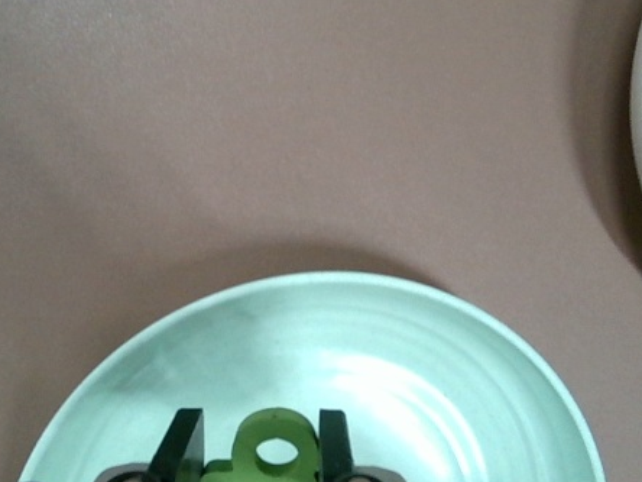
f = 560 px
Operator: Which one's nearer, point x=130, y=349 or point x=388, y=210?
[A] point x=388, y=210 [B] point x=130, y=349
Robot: [B]
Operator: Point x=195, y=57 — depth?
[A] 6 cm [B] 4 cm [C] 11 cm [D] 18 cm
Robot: [D]
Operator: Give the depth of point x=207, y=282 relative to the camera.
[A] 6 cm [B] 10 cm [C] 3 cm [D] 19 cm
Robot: [D]
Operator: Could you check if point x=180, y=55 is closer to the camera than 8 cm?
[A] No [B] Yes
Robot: [A]
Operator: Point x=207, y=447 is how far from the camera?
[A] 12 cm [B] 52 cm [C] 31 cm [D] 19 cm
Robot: [D]
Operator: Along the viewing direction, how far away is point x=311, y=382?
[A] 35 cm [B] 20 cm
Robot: [B]
